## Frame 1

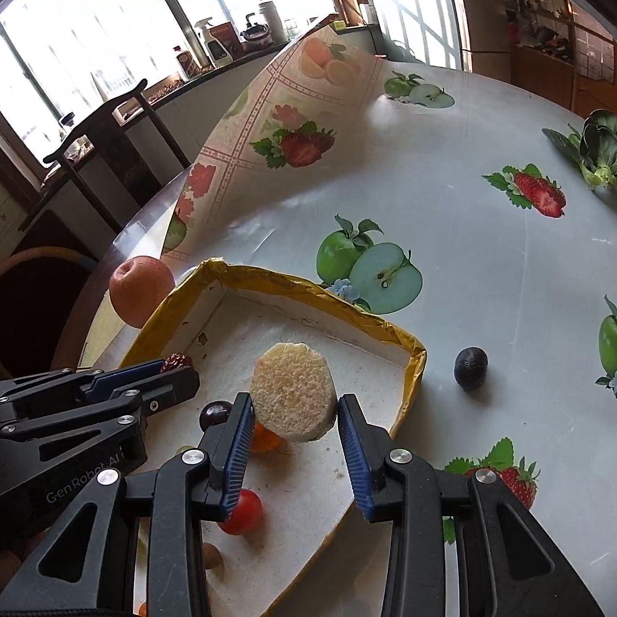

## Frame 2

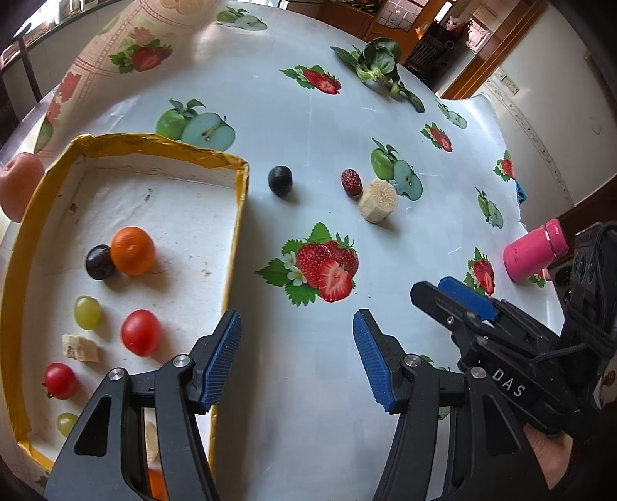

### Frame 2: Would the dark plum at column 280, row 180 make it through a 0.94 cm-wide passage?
no

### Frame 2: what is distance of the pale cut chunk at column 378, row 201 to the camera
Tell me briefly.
Depth: 22.4 cm.

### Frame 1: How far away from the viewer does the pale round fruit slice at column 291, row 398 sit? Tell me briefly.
Around 11.1 cm.

